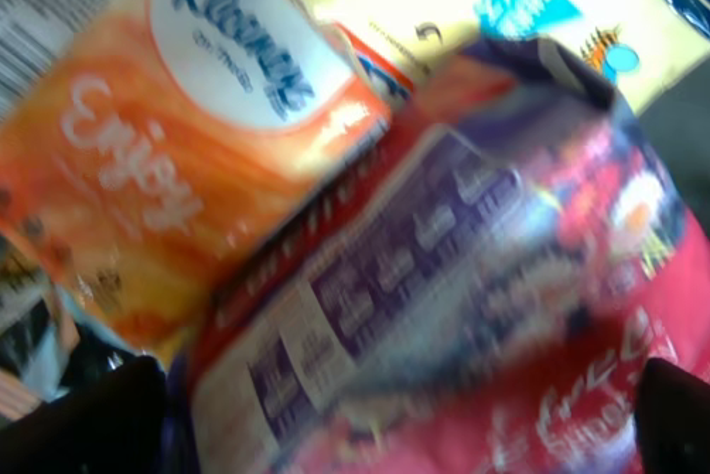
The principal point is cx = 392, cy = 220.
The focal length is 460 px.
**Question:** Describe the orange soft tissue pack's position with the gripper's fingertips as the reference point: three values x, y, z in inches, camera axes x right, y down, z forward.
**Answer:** [-1.3, -2.1, -0.5]

